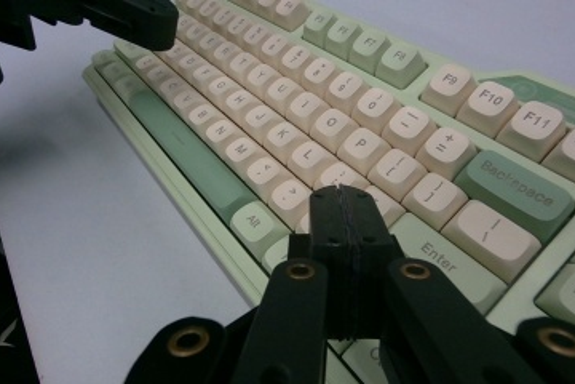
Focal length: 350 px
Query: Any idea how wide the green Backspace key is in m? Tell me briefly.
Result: Somewhere near 0.017 m.
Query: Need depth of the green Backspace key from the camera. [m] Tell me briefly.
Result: Maybe 0.119 m.
